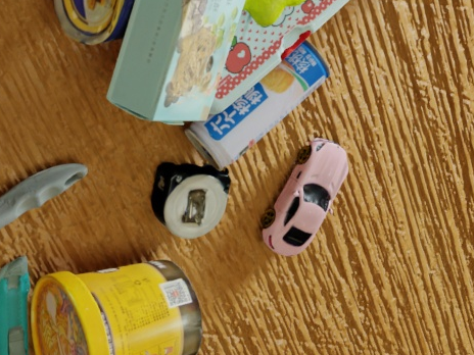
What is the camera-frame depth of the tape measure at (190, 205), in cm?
84.8
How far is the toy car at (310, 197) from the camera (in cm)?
91.4
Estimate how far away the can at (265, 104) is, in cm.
84.0
